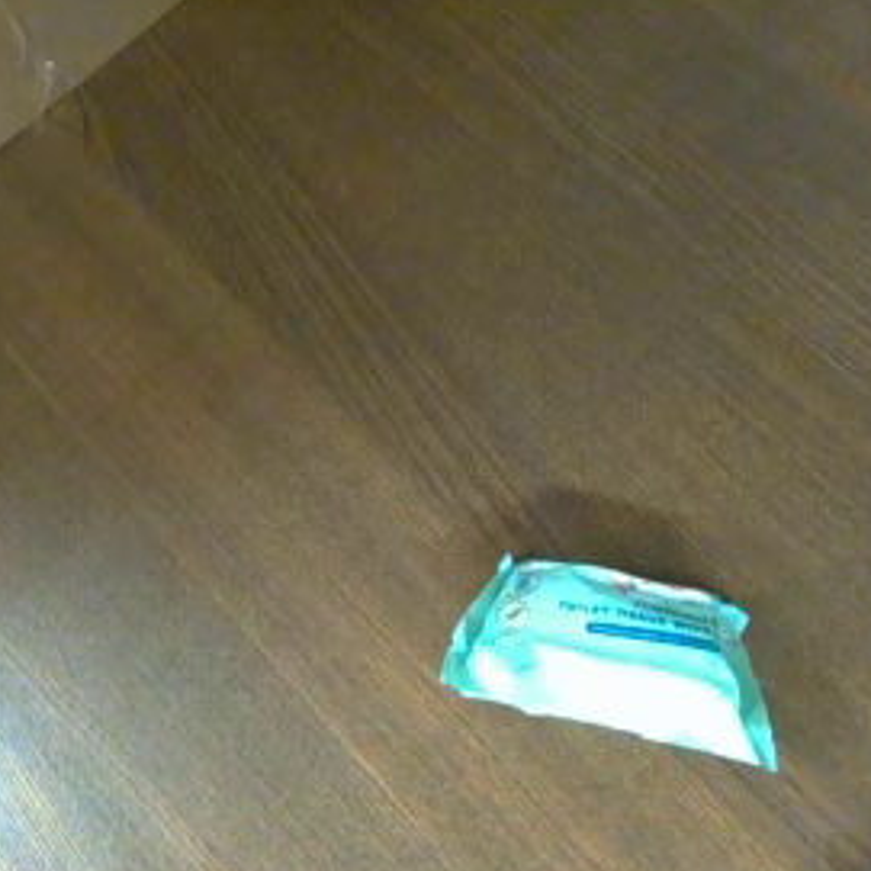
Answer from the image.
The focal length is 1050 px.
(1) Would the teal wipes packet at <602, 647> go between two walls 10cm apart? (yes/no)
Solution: Yes
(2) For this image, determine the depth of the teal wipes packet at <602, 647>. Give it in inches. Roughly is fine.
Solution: Relative to the camera, the teal wipes packet at <602, 647> sits at a depth of 15in.
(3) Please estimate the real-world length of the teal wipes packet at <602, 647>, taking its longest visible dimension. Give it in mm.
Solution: The length of the teal wipes packet at <602, 647> is about 112mm.
